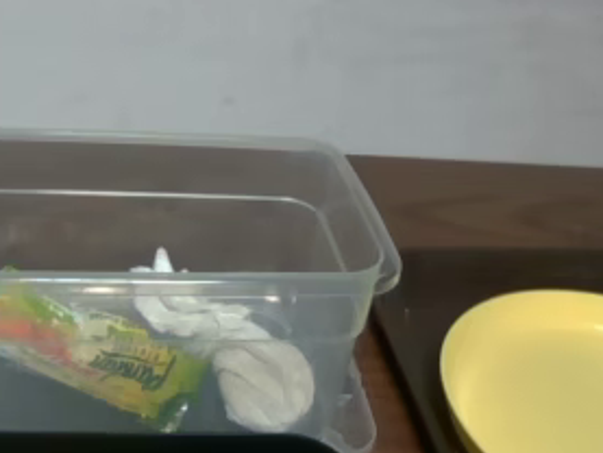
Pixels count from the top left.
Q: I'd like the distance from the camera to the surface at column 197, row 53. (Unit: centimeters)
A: The depth is 57.2 centimeters.
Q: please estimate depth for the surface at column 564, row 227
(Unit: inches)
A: Approximately 21.6 inches.
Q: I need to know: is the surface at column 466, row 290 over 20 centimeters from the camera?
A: Yep.
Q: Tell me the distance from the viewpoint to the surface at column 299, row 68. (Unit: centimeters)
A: Approximately 58.8 centimeters.
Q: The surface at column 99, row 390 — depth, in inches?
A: 10.8 inches from the camera.
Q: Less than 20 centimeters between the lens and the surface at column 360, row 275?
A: Nope.
